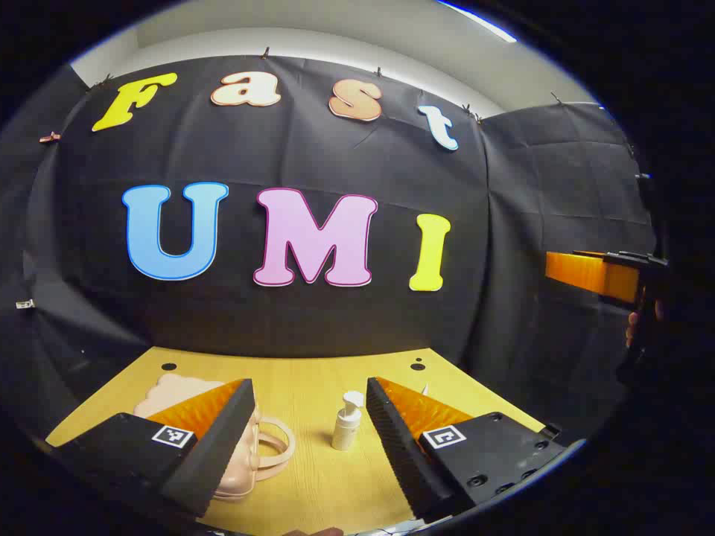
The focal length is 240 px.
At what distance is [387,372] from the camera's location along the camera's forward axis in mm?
652

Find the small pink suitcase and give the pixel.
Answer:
(241, 454)

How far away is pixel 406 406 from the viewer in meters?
0.10

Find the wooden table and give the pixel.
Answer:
(313, 484)

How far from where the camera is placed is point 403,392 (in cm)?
12.1

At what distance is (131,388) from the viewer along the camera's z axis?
0.31 metres

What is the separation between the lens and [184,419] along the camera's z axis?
0.07 metres

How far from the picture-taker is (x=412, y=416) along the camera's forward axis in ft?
0.30

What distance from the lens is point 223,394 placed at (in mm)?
101

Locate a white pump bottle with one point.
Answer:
[346,423]
